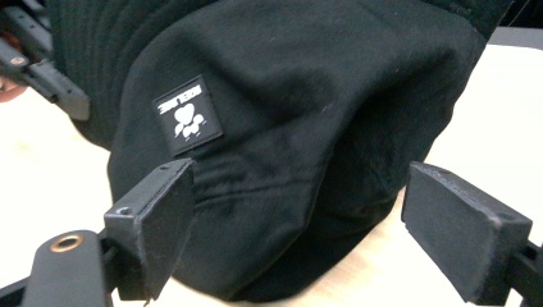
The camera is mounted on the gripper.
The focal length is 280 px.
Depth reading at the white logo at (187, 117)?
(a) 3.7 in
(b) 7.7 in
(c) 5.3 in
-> (c)
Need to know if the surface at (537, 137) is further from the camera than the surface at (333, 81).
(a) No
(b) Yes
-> (b)
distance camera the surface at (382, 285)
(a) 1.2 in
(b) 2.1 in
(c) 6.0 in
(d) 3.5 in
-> (c)
